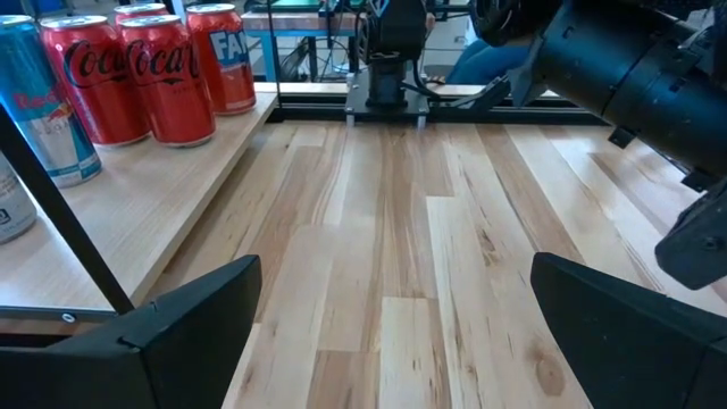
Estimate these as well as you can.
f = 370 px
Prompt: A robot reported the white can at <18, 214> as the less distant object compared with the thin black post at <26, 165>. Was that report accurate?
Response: no

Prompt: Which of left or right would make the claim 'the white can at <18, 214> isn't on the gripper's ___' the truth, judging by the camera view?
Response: right

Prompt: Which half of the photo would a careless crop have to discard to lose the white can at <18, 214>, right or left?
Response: left

